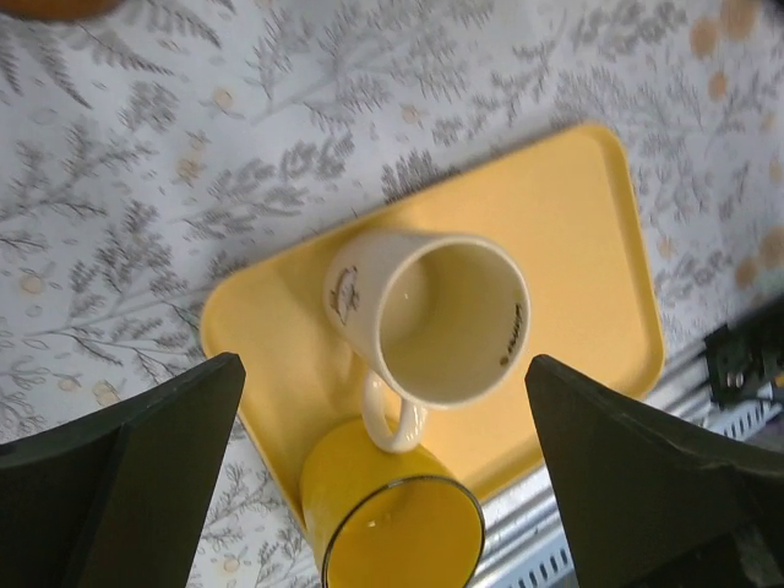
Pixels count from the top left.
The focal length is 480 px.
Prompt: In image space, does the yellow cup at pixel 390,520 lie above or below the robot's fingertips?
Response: below

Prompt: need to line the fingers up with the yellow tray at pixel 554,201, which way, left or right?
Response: right

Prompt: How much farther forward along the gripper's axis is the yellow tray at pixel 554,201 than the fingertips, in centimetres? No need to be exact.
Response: 19 cm

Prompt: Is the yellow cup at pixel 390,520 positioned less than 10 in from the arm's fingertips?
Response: yes

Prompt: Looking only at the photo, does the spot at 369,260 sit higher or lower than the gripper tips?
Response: higher

